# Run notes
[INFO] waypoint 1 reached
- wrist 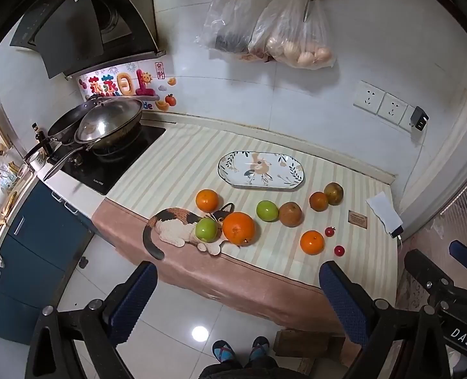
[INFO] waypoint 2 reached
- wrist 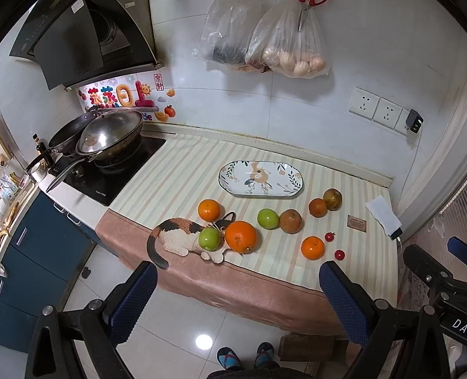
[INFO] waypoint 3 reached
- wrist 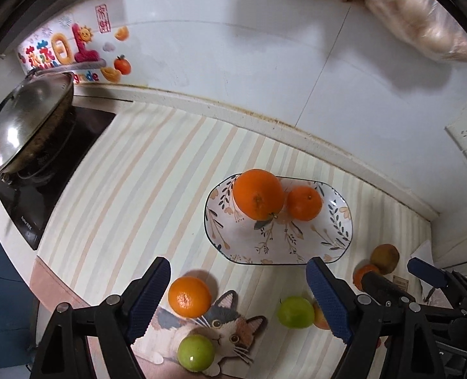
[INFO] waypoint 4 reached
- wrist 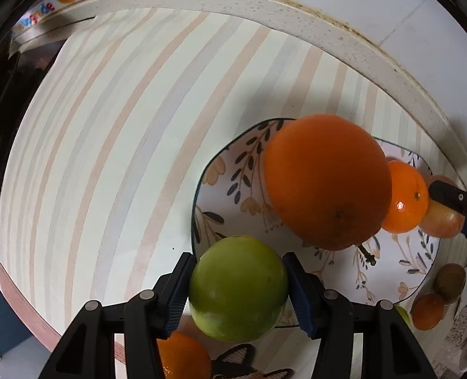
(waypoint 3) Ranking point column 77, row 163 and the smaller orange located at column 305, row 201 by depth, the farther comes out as point column 77, row 163.
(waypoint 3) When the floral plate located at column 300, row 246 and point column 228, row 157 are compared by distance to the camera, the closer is the floral plate located at column 300, row 246.
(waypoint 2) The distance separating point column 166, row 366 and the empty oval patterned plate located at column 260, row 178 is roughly one hundred twenty centimetres.
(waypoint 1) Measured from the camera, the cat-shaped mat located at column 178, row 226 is fifty-two centimetres away.
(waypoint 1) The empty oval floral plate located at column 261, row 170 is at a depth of sixty-four centimetres.
